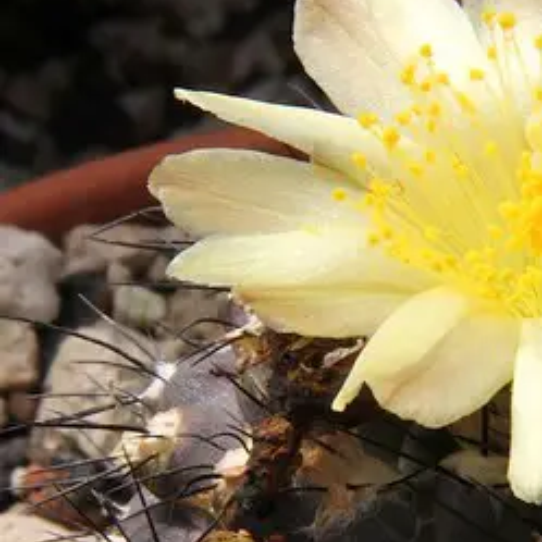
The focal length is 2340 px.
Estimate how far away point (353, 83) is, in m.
0.118
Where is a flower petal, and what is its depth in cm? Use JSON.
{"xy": [294, 262], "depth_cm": 10.8}
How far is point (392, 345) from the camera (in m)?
0.104
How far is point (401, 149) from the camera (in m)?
0.115
